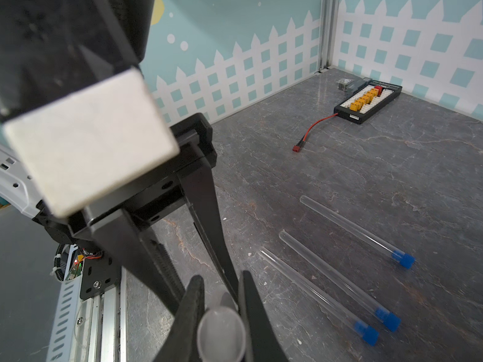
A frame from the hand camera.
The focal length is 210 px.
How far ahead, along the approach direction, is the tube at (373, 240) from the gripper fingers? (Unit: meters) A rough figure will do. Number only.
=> 0.17
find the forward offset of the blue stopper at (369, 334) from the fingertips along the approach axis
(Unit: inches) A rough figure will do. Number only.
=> 3
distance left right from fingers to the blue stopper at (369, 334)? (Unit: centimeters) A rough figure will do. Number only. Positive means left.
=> -17
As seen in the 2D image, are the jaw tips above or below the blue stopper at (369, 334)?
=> above
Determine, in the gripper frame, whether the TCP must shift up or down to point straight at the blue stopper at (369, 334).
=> down
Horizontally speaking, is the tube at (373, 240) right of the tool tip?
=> yes
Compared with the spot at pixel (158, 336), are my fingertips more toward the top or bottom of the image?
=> top
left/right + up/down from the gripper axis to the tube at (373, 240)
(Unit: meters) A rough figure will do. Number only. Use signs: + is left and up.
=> [-0.23, -0.13]
